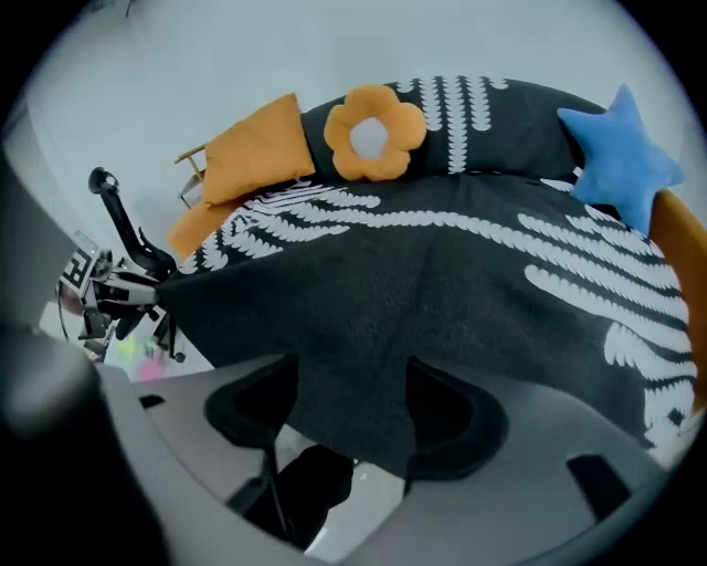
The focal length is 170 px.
From where this photo was taken, how far away is the point at (x=402, y=139)? Answer in a sentence. -> From the viewpoint of this photo, the point at (x=402, y=139) is 13.6 inches away.
Between the point at (x=418, y=209) and the point at (x=315, y=167), which is at greater depth? Answer in a sentence. -> Depth comparison of the point at (x=418, y=209) and the point at (x=315, y=167): the farther is the point at (x=315, y=167).
What's the distance to the point at (x=370, y=165) from the camera position? Answer in a sentence. -> The estimated depth of the point at (x=370, y=165) from the camera is 17.3 inches.
What's the distance from my viewpoint to the point at (x=380, y=155)? Answer in a sentence. -> The point at (x=380, y=155) is at a depth of 16.0 inches.
Please give distance of the point at (x=418, y=209) from the point at (x=315, y=167). Answer in a sentence. -> The distance from the point at (x=418, y=209) to the point at (x=315, y=167) is 18.8 inches.
please estimate depth for the point at (x=229, y=189)
Answer in a sentence. -> The camera sees the point at (x=229, y=189) at a depth of 20.0 inches.
How far away from the viewer does the point at (x=400, y=143) sit? Answer in a sentence. -> Seen from the camera, the point at (x=400, y=143) lies at a depth of 13.9 inches.
